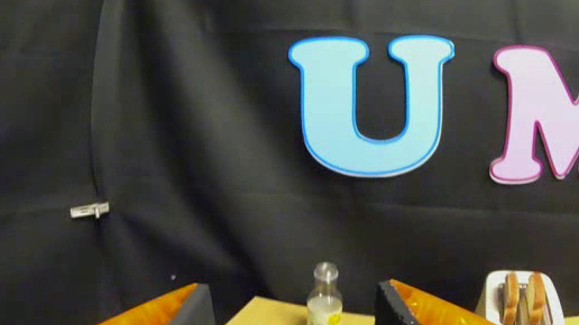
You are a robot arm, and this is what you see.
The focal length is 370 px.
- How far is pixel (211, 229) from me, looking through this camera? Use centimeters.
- Around 83.7cm.
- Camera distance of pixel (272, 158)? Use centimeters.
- I'd estimate 76.8cm.
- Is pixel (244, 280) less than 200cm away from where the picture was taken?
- Yes.
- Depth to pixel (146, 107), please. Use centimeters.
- I'd say 83.2cm.
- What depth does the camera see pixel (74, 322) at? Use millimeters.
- I'd estimate 700mm.
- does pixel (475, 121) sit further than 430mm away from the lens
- Yes.
